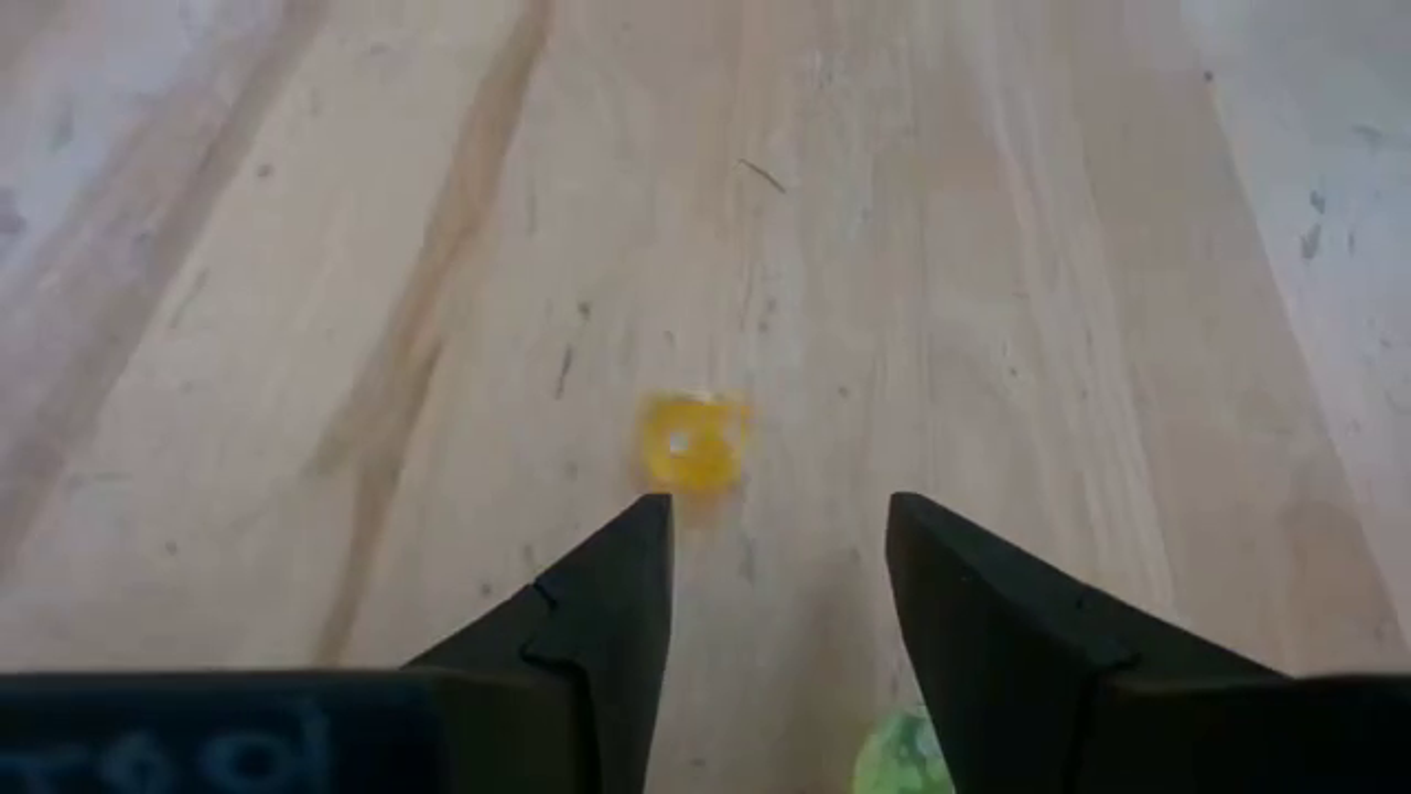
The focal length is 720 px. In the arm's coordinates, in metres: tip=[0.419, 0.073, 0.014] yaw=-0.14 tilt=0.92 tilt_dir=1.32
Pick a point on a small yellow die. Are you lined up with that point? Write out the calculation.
Small yellow die: at (693, 444)
Where the gripper would land if it went straight down: (759, 547)
Error right in the picture ≈ -0.012 m
Error up in the picture ≈ 0.018 m
Picture right, in the arm's axes = (cos(yaw), sin(yaw)) = (cos(-0.14), sin(-0.14)) = (0.990, -0.140)
Picture up, in the arm's axes = (-sin(yaw), cos(yaw)) = (0.140, 0.990)
Move = error right · picture right + error up · picture up = -0.012 · (0.990, -0.140) + 0.018 · (0.140, 0.990) = (-0.009, 0.019) m
Target = tip + move = (0.419, 0.073) + (-0.009, 0.019) = (0.410, 0.092) m
Distance to move = √((-0.009)² + 0.019²) = 0.021 m
Lined up (within 0.02 m)? 0.021 ≥ 0.02, so no
